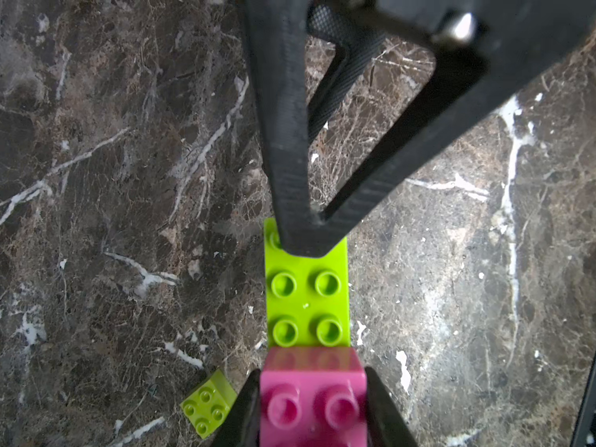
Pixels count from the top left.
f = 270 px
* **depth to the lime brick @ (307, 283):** 10cm
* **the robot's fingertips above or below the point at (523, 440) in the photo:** above
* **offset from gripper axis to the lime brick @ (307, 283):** left 0cm and up 3cm
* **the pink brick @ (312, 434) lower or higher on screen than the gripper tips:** lower
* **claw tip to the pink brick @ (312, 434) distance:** 2cm
